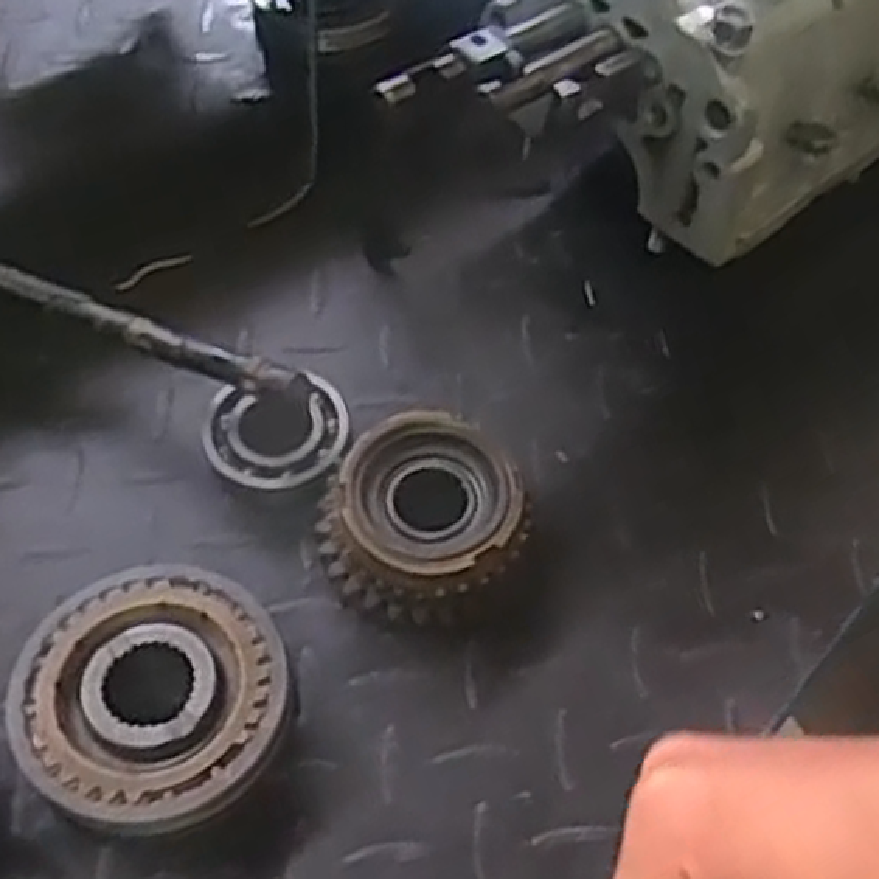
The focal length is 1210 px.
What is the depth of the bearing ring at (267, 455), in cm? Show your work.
Opposite edges: (202, 431), (350, 431)
Physical size ~ 5.3 cm
Size in the image = 350 - 202 = 148 px
Depth = focal length * physical size / size in the image = 1210 * 5.3 / 148 = 43.3 cm
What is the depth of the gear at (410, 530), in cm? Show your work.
Opposite edges: (315, 525), (530, 525)
Physical size ~ 7.2 cm
Size in the image = 530 - 315 = 215 px
Depth = focal length * physical size / size in the image = 1210 * 7.2 / 215 = 40.5 cm
